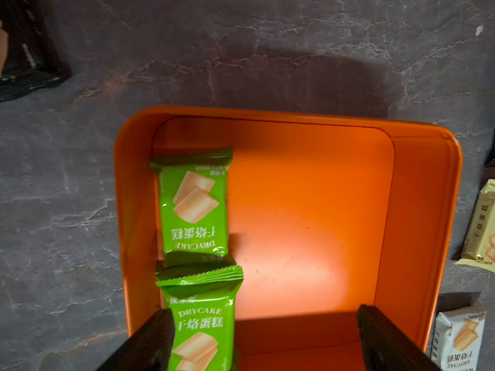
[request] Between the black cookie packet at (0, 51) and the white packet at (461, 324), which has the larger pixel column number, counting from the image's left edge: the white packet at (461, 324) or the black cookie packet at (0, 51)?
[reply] the white packet
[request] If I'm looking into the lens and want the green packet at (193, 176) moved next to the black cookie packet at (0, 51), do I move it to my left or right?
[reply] right
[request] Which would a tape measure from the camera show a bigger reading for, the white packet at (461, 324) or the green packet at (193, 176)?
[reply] the white packet
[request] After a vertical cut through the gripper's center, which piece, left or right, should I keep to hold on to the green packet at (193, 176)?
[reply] left
